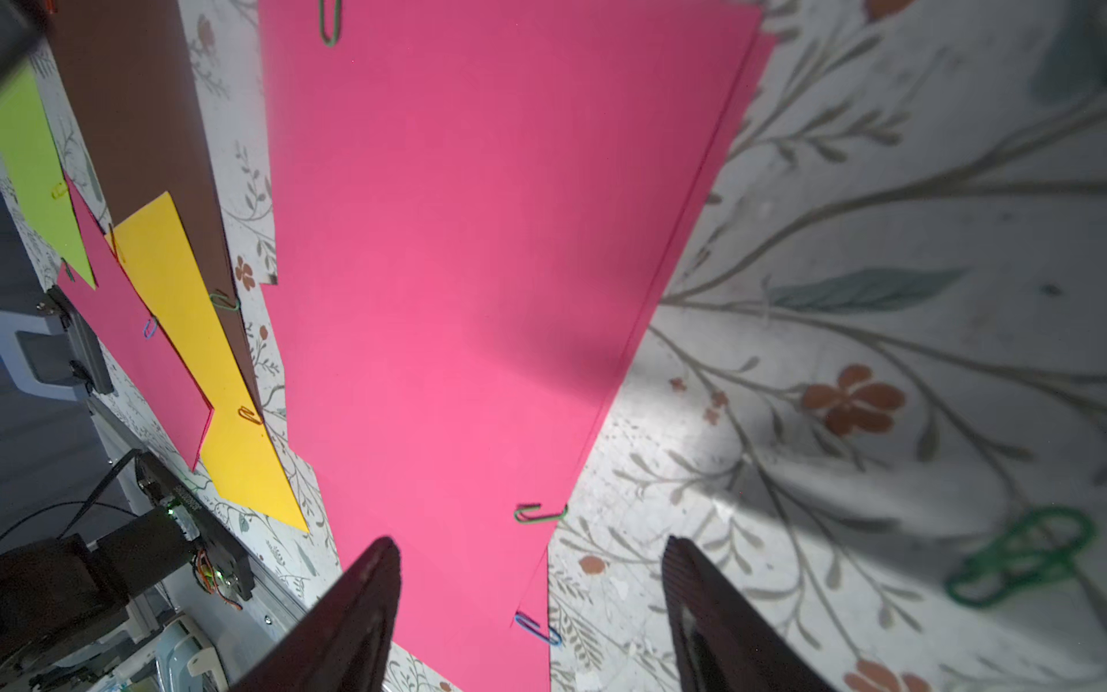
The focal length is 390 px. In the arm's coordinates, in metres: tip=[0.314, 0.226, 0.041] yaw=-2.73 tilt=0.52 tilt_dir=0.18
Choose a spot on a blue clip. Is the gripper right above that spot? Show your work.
Blue clip: pixel (524, 621)
Spot straight below the gripper: (591, 477)
Gap right in the picture ~ -0.027 m
Gap up in the picture ~ -0.082 m
Picture right, in the arm's axes = (cos(yaw), sin(yaw)) = (cos(-2.73), sin(-2.73)) = (-0.916, -0.400)
Picture up, in the arm's axes = (-sin(yaw), cos(yaw)) = (0.400, -0.916)
Move = gap right * picture right + gap up * picture up = -0.027 * (-0.916, -0.400) + (-0.082) * (0.400, -0.916) = (-0.008, 0.086) m
New position = tip + move = (0.314, 0.226) + (-0.008, 0.086) = (0.306, 0.312) m
Length of the move = sqrt((-0.008)**2 + 0.086**2) = 0.086 m
Lined up (within 0.02 m)? 0.086 >= 0.02, so no
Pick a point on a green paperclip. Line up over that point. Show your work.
Green paperclip: pixel (997, 563)
Spot straight below the gripper: (591, 477)
Gap right in the picture ~ 0.086 m
Gap up in the picture ~ 0.015 m, ignoring height (the point only appears below the landing spot because of the viewpoint)
Picture right, in the arm's axes = (cos(yaw), sin(yaw)) = (cos(-2.73), sin(-2.73)) = (-0.916, -0.400)
Picture up, in the arm's axes = (-sin(yaw), cos(yaw)) = (0.400, -0.916)
Move = gap right * picture right + gap up * picture up = 0.086 * (-0.916, -0.400) + 0.015 * (0.400, -0.916) = (-0.073, -0.048) m
New position = tip + move = (0.314, 0.226) + (-0.073, -0.048) = (0.241, 0.178) m
Length of the move = sqrt((-0.073)**2 + (-0.048)**2) = 0.087 m
Already lined up (within 0.02 m)? 0.087 >= 0.02, so no
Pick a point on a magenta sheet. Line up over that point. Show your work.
Magenta sheet: pixel (109, 306)
Spot straight below the gripper: (591, 477)
Gap right in the picture ~ -0.424 m
Gap up in the picture ~ -0.007 m, ignoring height (the point only appears above the landing spot because of the viewpoint)
Picture right, in the arm's axes = (cos(yaw), sin(yaw)) = (cos(-2.73), sin(-2.73)) = (-0.916, -0.400)
Picture up, in the arm's axes = (-sin(yaw), cos(yaw)) = (0.400, -0.916)
Move = gap right * picture right + gap up * picture up = -0.424 * (-0.916, -0.400) + (-0.007) * (0.400, -0.916) = (0.386, 0.176) m
New position = tip + move = (0.314, 0.226) + (0.386, 0.176) = (0.700, 0.402) m
Length of the move = sqrt(0.386**2 + 0.176**2) = 0.424 m
Already lined up (within 0.02 m)? 0.424 >= 0.02, so no
